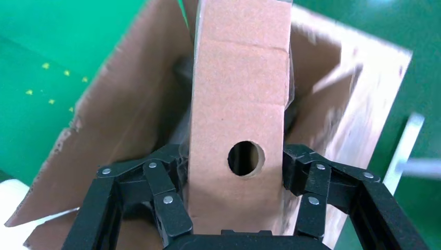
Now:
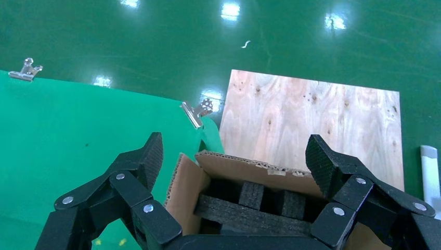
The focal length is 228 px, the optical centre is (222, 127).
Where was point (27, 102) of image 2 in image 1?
out of view
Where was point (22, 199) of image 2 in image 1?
[17, 24]
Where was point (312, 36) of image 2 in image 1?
out of view
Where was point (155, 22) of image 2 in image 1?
out of view
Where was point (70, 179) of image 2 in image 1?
[64, 18]
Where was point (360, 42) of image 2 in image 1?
out of view
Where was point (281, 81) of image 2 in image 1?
out of view
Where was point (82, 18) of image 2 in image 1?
out of view
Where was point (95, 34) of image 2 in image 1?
out of view
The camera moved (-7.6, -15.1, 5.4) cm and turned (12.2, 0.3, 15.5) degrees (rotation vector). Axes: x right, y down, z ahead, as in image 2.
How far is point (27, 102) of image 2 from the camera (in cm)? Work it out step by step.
Same point in image 1: out of view, so can't triangulate
Estimated depth ≈ 57.2 cm
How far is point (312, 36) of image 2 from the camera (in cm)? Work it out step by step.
Same point in image 1: out of view, so can't triangulate
Estimated depth ≈ 55.7 cm
